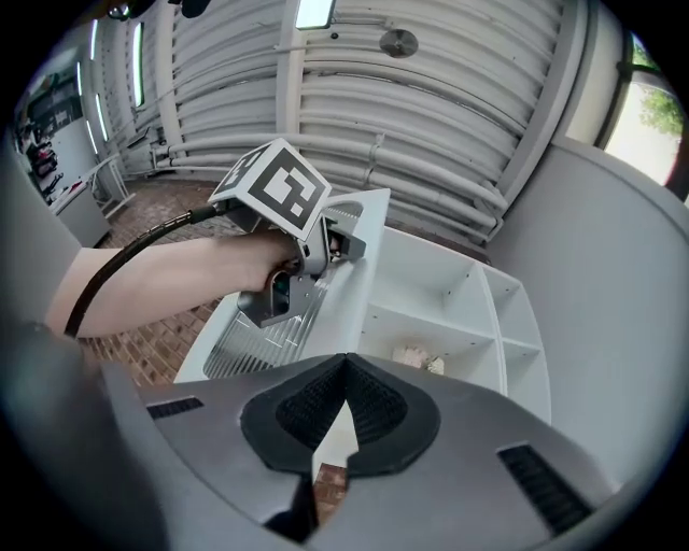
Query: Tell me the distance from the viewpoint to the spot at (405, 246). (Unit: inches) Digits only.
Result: 23.4
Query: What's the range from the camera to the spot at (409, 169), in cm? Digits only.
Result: 88.5
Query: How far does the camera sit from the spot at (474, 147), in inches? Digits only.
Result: 35.1
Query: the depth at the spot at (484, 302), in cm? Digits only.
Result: 43.7
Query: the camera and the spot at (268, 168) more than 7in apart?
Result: no
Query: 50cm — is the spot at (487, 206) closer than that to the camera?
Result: no
